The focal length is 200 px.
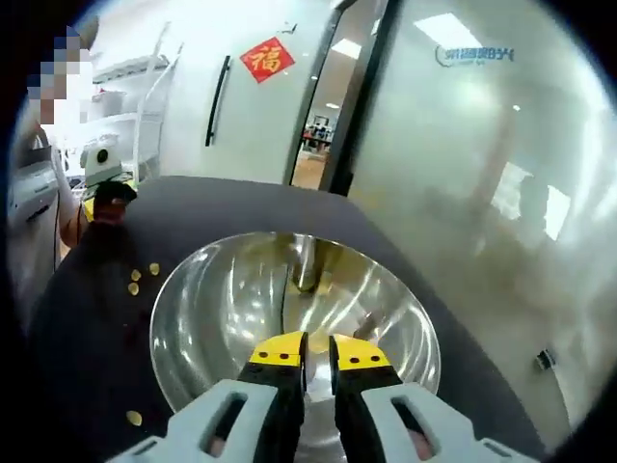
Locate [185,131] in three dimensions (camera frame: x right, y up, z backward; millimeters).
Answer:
(-1158, 916, -1319)

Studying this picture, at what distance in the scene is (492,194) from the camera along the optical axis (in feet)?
0.868

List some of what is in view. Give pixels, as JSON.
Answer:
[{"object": "steel bowl", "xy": [294, 318]}]

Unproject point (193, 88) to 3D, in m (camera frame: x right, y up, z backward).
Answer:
(-1.066, 1.264, -1.133)

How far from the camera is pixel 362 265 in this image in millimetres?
194

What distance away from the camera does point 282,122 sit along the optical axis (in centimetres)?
144.7

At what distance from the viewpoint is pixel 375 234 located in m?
0.498

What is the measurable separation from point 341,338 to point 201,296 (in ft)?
0.354

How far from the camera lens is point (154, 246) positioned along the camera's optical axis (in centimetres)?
24.2

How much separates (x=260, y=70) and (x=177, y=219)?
1561 mm

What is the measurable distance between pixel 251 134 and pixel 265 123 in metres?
0.147

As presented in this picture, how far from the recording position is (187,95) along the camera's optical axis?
115.8 centimetres

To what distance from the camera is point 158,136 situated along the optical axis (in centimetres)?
126.5

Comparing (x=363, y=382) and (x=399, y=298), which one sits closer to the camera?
(x=363, y=382)

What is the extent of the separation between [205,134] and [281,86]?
0.746 metres

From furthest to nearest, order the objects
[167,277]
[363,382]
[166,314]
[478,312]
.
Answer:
[478,312] > [167,277] > [166,314] > [363,382]

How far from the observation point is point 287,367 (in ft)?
0.230

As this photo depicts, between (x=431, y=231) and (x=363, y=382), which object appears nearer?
(x=363, y=382)
